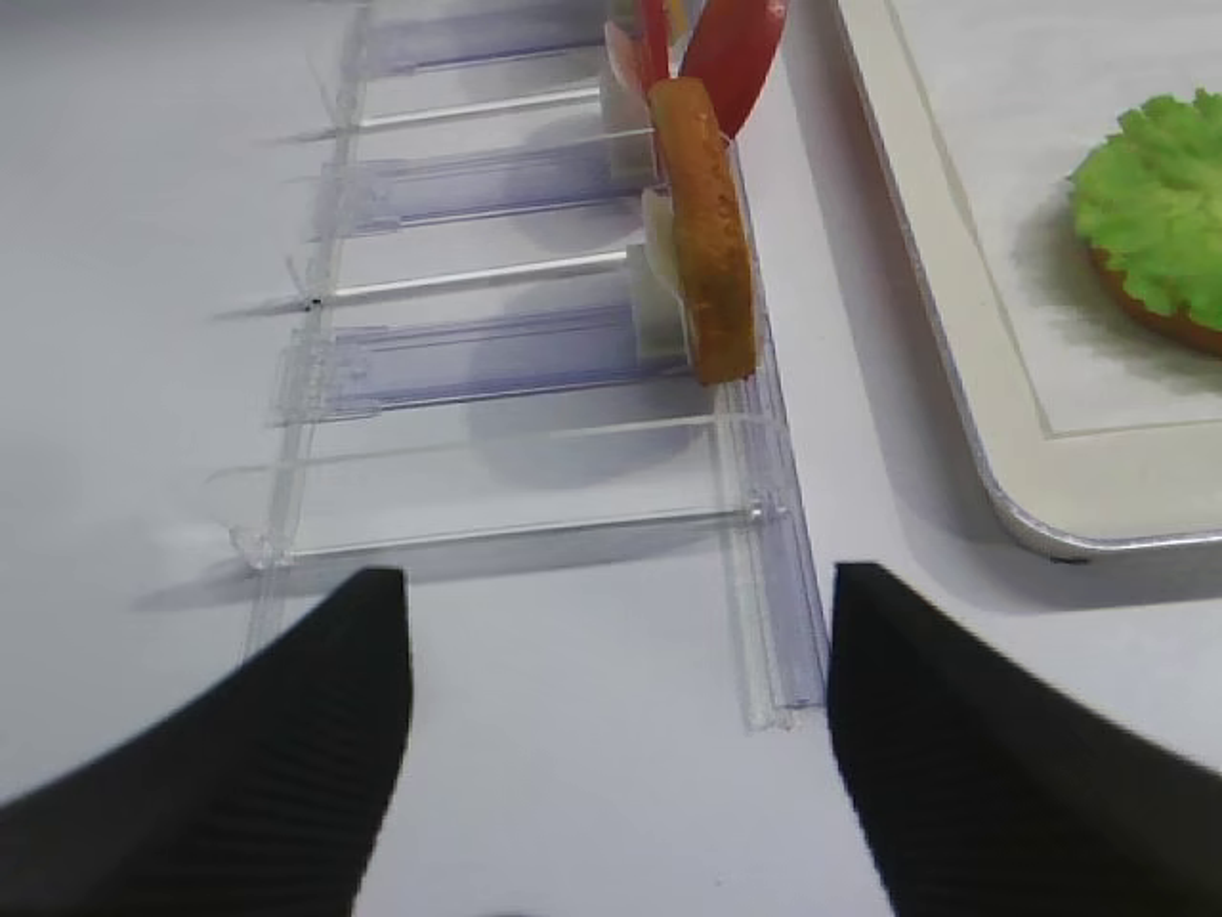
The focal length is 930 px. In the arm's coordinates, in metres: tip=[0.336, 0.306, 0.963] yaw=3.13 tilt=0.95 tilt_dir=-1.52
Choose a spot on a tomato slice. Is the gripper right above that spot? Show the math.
Tomato slice: pixel (736, 37)
Spot straight below the gripper: (669, 841)
Error right in the picture ≈ 0.039 m
Error up in the picture ≈ 0.270 m
Picture right, in the arm's axes = (cos(yaw), sin(yaw)) = (cos(3.13), sin(3.13)) = (-1.000, 0.012)
Picture up, in the arm's axes = (-sin(yaw), cos(yaw)) = (-0.012, -1.000)
Move = error right × picture right + error up × picture up = 0.039 × (-1.000, 0.012) + 0.270 × (-0.012, -1.000) = (-0.042, -0.270) m
Goal = tip + move = (0.336, 0.306) + (-0.042, -0.270) = (0.294, 0.036) m
Length of the move = √((-0.042)² + (-0.270)²) = 0.273 m
Lined up (within 0.02 m)? 0.273 ≥ 0.02, so no
